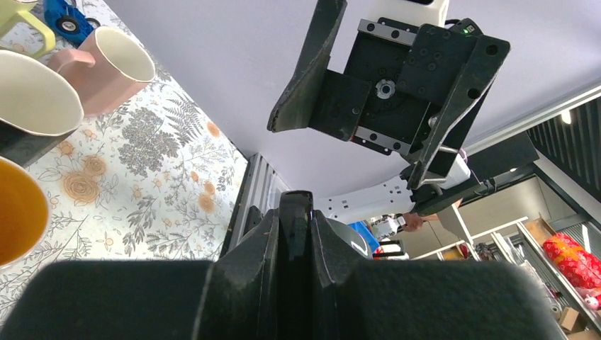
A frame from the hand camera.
what depth is the surface at (522, 232) at
1. 40.185 m 2. 18.275 m 3. 3.780 m 4. 8.311 m
-> 3.
For the log: distance between the surface at (95, 227) and the surface at (107, 129)?
1. 0.099 m 2. 0.161 m
-> 2.
Quick one: depth of the surface at (45, 47)?
1. 0.196 m 2. 0.324 m 3. 0.535 m 4. 0.884 m
-> 2.
Estimate depth: the surface at (523, 210).
1. 3.926 m 2. 2.075 m 3. 1.096 m
-> 1.
Who is nearer to the camera, the surface at (1, 142) or the surface at (95, 227)?
1. the surface at (95, 227) 2. the surface at (1, 142)
-> 2.
Quick one: depth of the surface at (107, 129)?
1. 0.225 m 2. 0.909 m 3. 0.112 m 4. 0.452 m
-> 4.
How much distance separates the camera from the surface at (354, 210)?
1. 0.553 m 2. 1.958 m 3. 1.041 m 4. 0.294 m
-> 1.
Using depth, how far is the surface at (523, 210) from the surface at (45, 47)?
1. 4.831 m 2. 9.151 m
-> 1.
